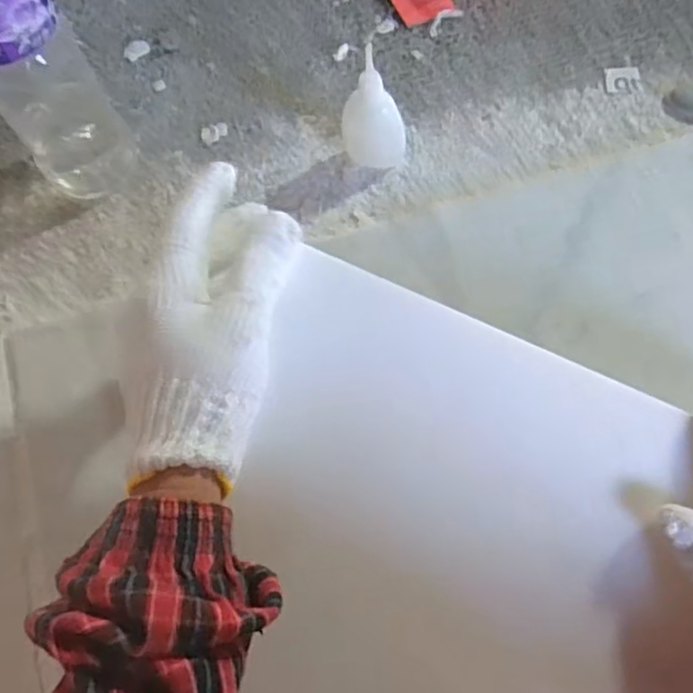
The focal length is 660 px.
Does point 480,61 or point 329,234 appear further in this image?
point 480,61

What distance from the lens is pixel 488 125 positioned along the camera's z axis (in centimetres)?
49.1

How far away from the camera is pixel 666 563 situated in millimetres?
338

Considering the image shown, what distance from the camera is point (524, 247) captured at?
44.3 centimetres

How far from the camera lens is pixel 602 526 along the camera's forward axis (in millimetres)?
342

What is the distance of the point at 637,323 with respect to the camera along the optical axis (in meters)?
0.423

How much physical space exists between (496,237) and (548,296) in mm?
54

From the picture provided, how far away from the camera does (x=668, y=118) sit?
0.483m

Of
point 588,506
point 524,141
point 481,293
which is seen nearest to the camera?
point 588,506

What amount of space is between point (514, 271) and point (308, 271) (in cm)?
17.2

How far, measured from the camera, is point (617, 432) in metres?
0.341

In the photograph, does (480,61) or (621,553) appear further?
(480,61)

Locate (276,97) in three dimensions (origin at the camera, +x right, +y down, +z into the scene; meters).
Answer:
(-0.054, -0.192, 0.512)

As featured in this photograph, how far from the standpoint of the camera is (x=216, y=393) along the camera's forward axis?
28.0 centimetres

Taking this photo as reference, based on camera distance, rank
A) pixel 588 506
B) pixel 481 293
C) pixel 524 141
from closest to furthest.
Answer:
pixel 588 506 < pixel 481 293 < pixel 524 141

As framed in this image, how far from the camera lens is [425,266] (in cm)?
44.1

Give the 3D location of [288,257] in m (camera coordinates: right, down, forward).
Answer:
(-0.027, -0.042, 0.314)

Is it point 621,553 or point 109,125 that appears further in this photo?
point 109,125

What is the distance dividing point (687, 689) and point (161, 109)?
1.694 feet

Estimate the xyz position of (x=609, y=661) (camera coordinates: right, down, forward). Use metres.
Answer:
(0.143, 0.171, 0.350)

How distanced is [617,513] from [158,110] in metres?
0.428

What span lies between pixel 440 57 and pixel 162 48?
0.220 meters

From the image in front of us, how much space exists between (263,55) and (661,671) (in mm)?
503
